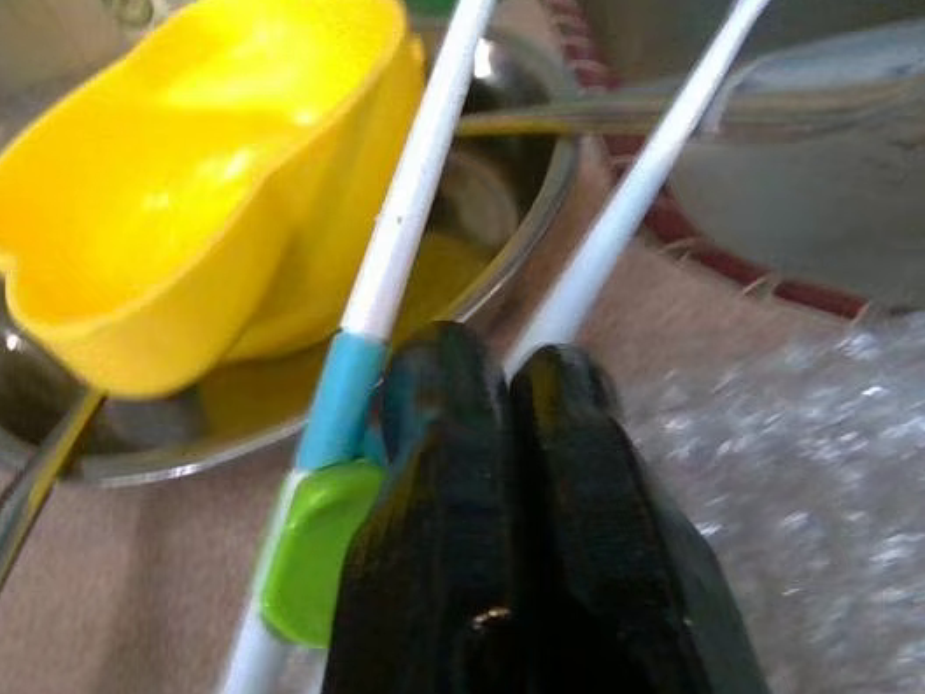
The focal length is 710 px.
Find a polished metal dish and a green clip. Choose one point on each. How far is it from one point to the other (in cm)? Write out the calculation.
Polished metal dish: pixel (505, 186), depth ≈ 17.7 cm
Green clip: pixel (333, 498), depth ≈ 9.4 cm
Difference across the image ≈ 6.6 cm
Depth difference = 17.7 - 9.4 = 8.3 cm
Straight-line distance = √(difference across the image² + depth difference²) = √(6.6² + 8.3²) = 10.6 cm
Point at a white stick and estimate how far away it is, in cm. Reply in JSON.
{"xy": [671, 134], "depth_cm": 15.4}
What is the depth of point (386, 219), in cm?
13.2
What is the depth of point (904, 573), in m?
0.09
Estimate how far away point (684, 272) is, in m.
0.16
